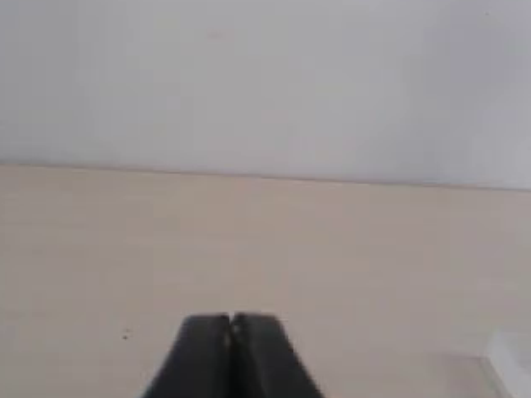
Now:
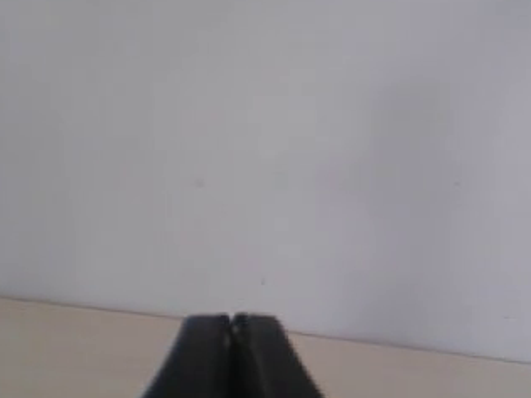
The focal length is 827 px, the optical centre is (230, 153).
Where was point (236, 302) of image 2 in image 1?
[259, 154]
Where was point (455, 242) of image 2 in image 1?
[482, 73]
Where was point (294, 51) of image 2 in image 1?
out of view
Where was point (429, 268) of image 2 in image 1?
[455, 104]
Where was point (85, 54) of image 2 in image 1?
out of view
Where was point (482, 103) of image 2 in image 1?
out of view
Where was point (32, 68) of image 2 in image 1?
out of view
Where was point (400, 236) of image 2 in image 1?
[424, 73]
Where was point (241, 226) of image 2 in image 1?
[258, 76]
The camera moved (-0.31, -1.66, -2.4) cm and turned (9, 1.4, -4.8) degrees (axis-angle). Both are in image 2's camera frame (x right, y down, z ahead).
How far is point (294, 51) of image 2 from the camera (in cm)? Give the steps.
Match in image 1: out of view, so can't triangulate
Estimated depth ≈ 65.7 cm
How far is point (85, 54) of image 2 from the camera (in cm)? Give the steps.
Match in image 1: out of view, so can't triangulate
Estimated depth ≈ 62.9 cm
